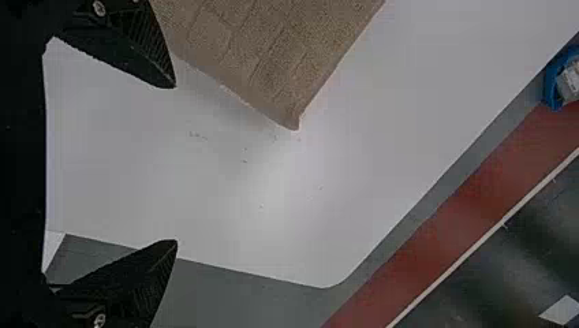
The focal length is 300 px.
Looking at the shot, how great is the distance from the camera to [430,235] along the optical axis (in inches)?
84.22

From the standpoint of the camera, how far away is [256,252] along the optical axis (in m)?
0.359

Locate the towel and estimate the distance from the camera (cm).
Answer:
[273, 62], 23.5 cm

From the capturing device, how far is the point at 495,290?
3330mm

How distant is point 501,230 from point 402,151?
110.52 inches

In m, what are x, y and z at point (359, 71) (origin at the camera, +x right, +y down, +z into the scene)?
(0.063, -0.087, 0.282)

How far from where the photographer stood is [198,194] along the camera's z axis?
0.288 meters

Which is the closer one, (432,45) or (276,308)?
(432,45)

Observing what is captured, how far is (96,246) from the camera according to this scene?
47.13 inches

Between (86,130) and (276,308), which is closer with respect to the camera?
(86,130)

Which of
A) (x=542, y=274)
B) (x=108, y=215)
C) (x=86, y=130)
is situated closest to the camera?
(x=86, y=130)

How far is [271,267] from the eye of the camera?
0.385 meters

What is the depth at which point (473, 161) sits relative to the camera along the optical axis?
6.039 feet

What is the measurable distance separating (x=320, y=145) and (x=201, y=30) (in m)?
0.157

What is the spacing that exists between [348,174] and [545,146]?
2.428 meters

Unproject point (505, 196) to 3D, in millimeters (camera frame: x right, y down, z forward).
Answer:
(1614, 254, 2237)

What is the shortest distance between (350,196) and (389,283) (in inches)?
88.49

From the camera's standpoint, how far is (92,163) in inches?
9.27
